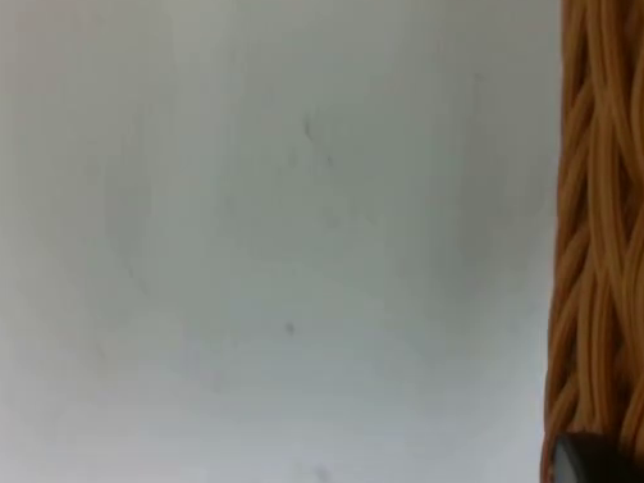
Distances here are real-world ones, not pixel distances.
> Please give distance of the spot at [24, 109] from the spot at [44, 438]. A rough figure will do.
0.10 meters.
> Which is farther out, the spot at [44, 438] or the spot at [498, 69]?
The spot at [498, 69].
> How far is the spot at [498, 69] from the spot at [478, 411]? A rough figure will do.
0.13 meters.
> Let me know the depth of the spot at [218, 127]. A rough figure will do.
0.25 meters.
